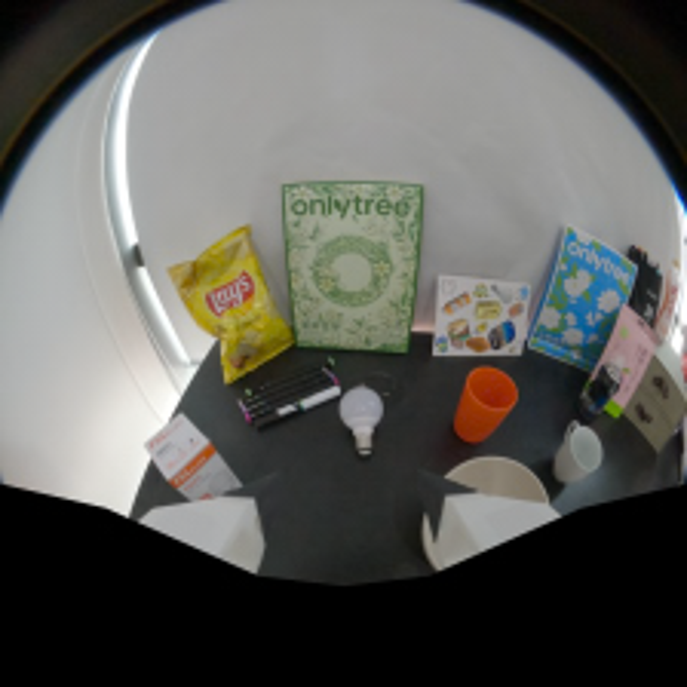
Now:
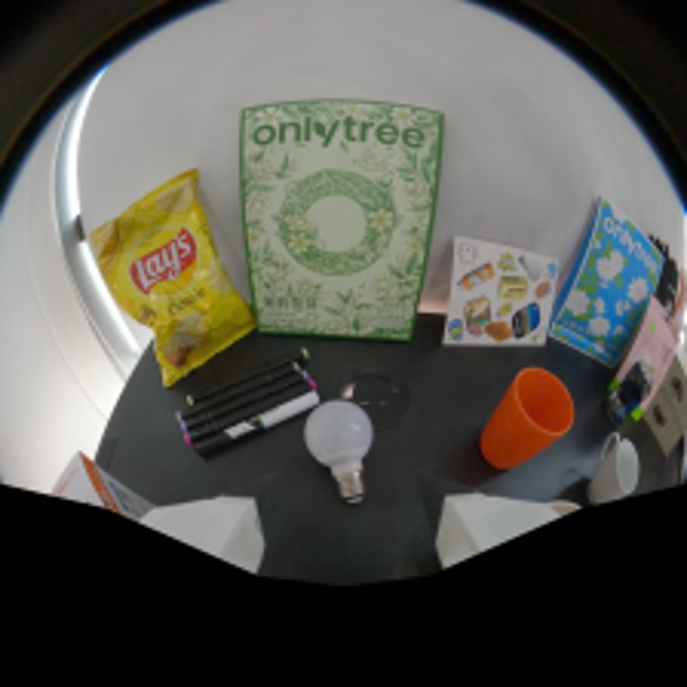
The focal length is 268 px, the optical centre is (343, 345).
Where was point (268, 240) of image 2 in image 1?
[305, 282]
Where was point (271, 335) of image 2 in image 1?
[305, 349]
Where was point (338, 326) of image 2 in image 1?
[355, 342]
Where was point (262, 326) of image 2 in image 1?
[299, 342]
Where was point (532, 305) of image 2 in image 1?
[506, 322]
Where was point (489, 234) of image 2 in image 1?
[466, 270]
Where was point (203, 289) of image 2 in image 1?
[259, 315]
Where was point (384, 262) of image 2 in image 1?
[385, 297]
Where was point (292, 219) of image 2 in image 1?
[322, 268]
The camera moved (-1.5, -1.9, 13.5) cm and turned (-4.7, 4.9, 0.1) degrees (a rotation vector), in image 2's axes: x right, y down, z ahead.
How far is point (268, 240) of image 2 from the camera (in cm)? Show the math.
Same point in image 1: (305, 282)
Lens distortion: too large to triangulate
Depth ≈ 27.4 cm
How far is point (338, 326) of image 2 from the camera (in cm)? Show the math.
Same point in image 1: (355, 342)
Lens distortion: small
Corrected for the turn = (355, 342) rotated by (4.7, -4.9, -0.1) degrees = (332, 320)
Disparity in x = 332 - 338 = -6 px, too small to triangulate
Depth ≈ 34.0 cm
